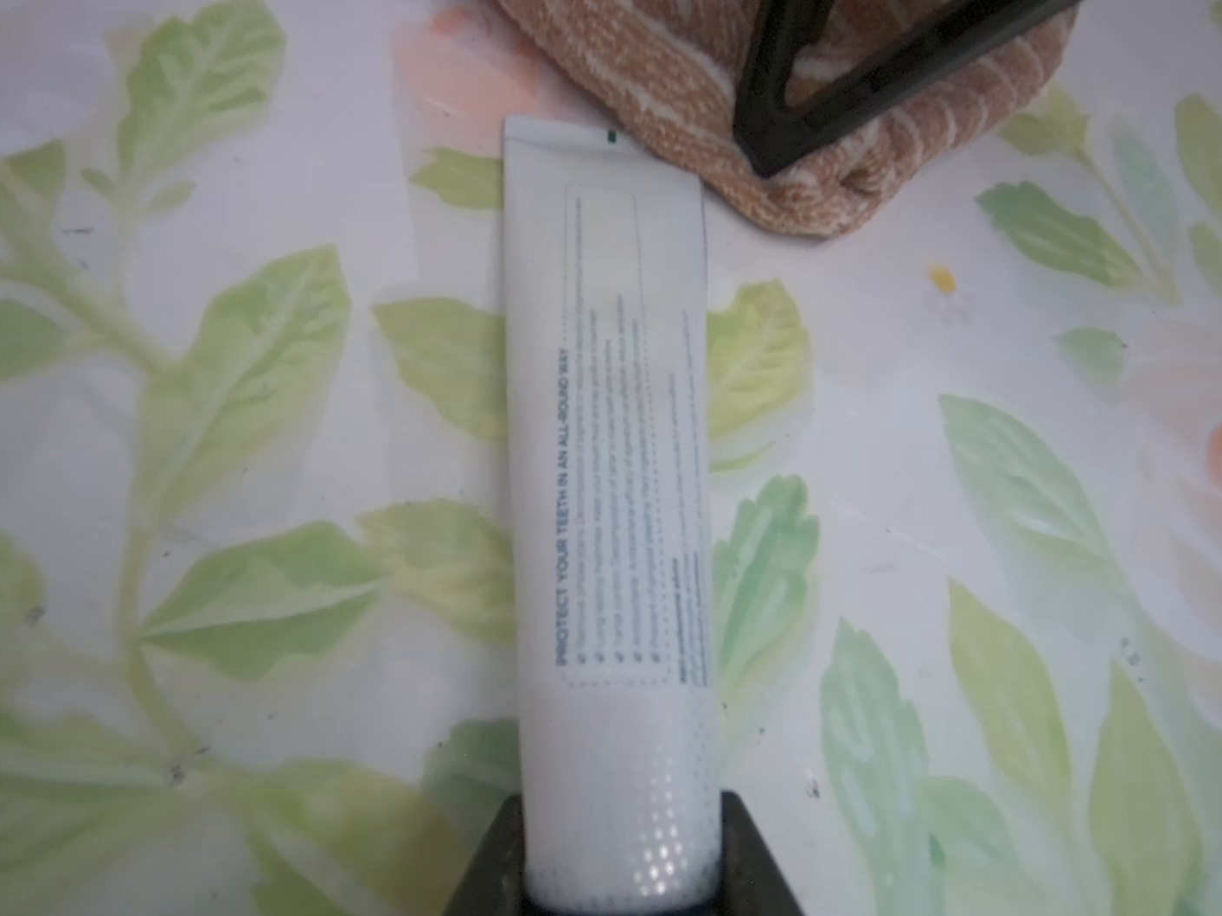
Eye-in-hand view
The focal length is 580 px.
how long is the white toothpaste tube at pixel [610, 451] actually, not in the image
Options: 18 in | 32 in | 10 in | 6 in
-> 6 in
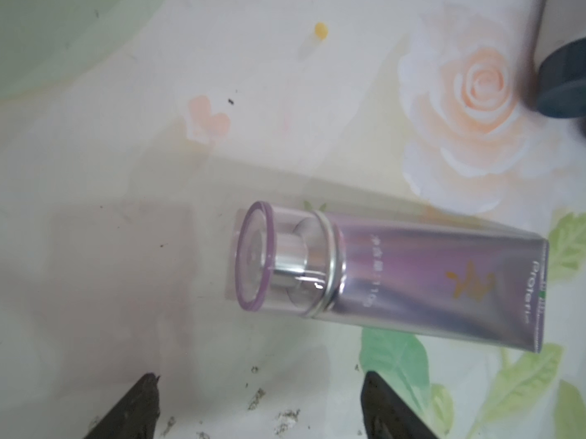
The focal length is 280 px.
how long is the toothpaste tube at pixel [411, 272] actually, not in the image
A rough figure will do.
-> 5 in
